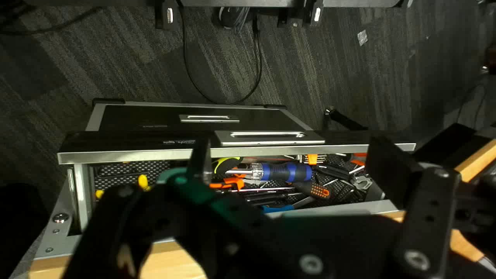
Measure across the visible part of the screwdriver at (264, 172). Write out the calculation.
Real span ~ 24.3 cm
Edges: (226, 172), (312, 172)
Span in the image = 312 - 226 = 86 px
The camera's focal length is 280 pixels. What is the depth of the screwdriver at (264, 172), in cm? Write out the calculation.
Depth = focal length * real span / span in the image = 280 * 24.3 / 86 = 79.1 cm
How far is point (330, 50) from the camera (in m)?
1.727
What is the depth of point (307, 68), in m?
1.713
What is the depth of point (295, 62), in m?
1.674
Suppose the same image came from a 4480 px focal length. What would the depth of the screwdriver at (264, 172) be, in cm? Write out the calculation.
Depth = focal length * real span / span in the image = 4480 * 24.3 / 86 = 1265.9 cm
